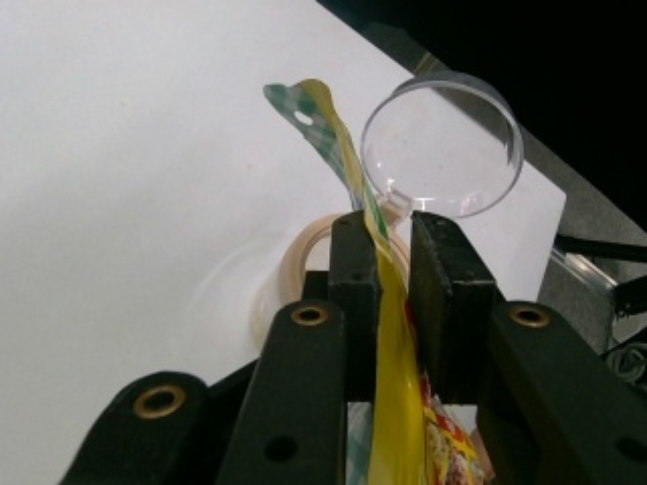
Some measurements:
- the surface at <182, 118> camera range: 34 centimeters
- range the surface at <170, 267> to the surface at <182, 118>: 12 centimeters
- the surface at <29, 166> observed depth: 29 centimeters
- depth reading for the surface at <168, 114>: 34 centimeters
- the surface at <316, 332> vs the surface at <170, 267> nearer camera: the surface at <316, 332>
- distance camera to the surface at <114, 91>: 33 centimeters
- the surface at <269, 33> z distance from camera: 41 centimeters
